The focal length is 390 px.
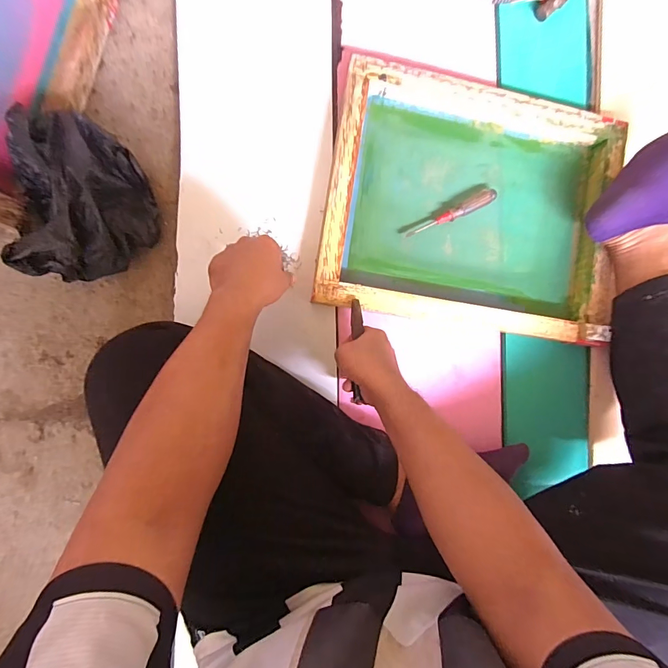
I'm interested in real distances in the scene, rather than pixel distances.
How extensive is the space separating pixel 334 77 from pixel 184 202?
0.300 metres

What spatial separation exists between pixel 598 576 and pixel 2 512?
0.781m

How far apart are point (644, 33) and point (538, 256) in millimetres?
452

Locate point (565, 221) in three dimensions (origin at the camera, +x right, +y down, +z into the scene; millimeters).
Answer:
(385, -186, 647)

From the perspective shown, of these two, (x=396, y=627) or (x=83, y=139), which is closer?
(x=396, y=627)

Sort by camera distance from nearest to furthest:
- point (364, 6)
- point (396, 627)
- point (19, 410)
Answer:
point (396, 627), point (19, 410), point (364, 6)

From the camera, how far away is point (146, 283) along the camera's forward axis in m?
0.579

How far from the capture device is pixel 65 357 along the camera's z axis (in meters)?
0.561

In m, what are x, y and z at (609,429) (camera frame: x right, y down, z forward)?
(0.432, 0.150, 0.610)

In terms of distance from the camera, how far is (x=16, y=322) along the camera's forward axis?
0.559 m

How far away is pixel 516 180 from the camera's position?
0.634 meters

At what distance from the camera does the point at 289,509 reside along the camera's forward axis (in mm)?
492

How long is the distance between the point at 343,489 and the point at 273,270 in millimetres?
301

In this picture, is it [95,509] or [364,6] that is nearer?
[95,509]

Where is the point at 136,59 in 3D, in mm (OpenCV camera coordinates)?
(-291, -404, 573)

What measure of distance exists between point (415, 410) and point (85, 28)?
661 millimetres

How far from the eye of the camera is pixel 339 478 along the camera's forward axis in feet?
1.713

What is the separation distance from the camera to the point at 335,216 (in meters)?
0.573

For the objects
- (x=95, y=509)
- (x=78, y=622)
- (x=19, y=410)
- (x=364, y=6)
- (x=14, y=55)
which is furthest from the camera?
(x=364, y=6)

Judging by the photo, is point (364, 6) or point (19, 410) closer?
point (19, 410)

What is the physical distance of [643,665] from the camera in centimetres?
24.5

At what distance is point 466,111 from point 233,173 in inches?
14.82

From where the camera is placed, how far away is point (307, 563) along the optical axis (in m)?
0.474
